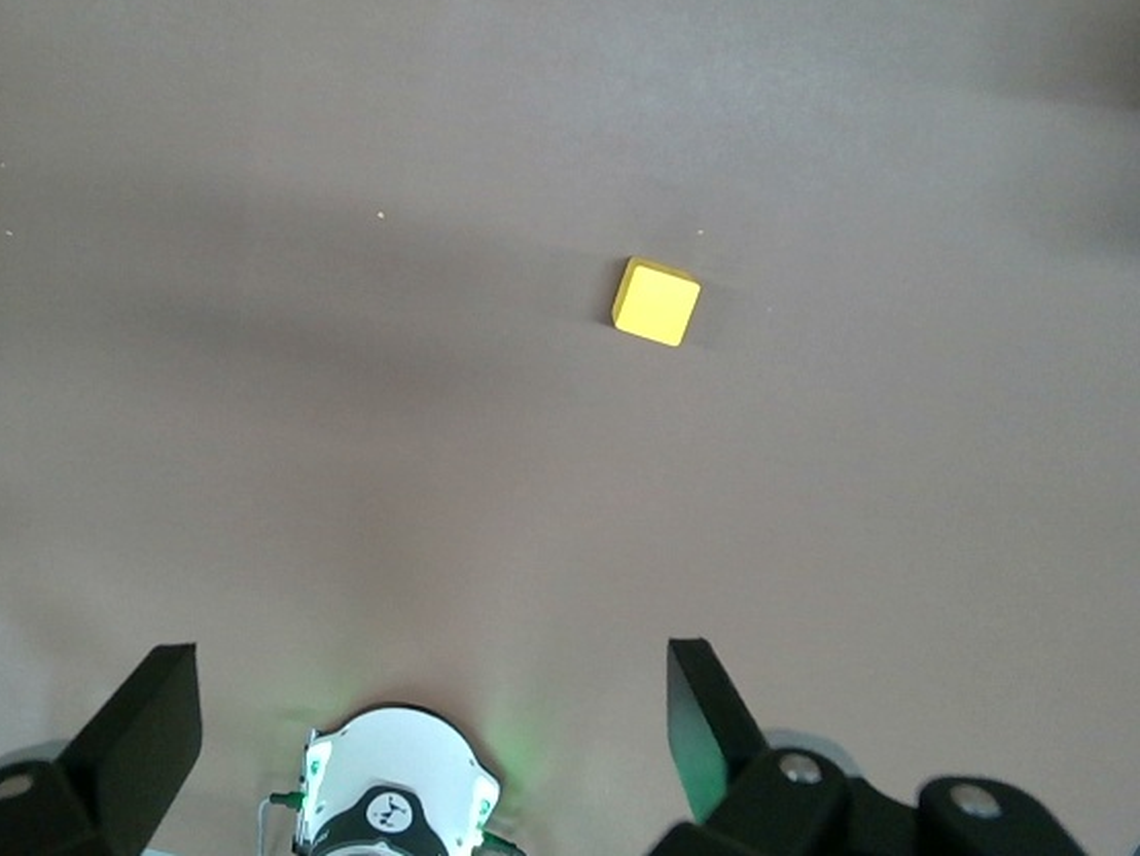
### In the real world, how wide is the yellow block at [655, 301]? Answer in a sentence.
The yellow block at [655, 301] is approximately 6 cm in width.

### What's the distance from my viewpoint to the yellow block at [655, 301]? Answer in a sentence.
In camera coordinates, the yellow block at [655, 301] has a depth of 58 cm.

